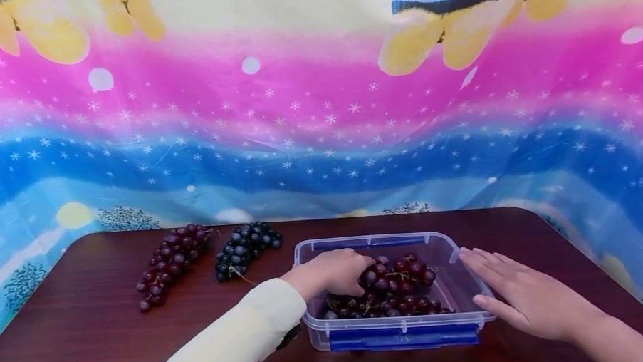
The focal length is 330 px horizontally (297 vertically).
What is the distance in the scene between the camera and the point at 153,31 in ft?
1.482

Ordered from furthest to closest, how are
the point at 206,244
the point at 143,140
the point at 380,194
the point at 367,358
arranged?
the point at 380,194 > the point at 206,244 > the point at 143,140 > the point at 367,358

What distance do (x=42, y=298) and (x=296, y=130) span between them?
0.560m

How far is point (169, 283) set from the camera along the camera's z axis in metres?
0.546

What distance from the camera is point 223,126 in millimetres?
544

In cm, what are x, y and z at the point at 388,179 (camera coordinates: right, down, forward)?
(12.9, -0.4, 68.0)

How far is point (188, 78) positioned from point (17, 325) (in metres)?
0.529

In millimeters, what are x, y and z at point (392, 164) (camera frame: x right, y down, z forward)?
(130, -34, 647)

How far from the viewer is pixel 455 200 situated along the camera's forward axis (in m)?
0.777

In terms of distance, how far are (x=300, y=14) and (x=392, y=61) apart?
0.148m

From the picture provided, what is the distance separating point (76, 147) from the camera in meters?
0.552

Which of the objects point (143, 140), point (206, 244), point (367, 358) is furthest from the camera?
point (206, 244)

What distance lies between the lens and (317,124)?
557 millimetres

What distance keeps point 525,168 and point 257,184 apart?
0.549m

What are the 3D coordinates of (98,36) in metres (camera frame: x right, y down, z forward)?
(-0.337, -0.245, 0.464)

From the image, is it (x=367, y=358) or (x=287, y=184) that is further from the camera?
(x=287, y=184)

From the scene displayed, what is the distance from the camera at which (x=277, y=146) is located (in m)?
0.581

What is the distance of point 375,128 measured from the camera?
22.45 inches

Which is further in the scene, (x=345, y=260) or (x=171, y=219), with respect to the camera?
(x=171, y=219)

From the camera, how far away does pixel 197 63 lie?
47.9cm

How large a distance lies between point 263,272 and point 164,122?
0.364m

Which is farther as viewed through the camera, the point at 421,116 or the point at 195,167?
the point at 195,167

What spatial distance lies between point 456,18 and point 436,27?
1.15 inches
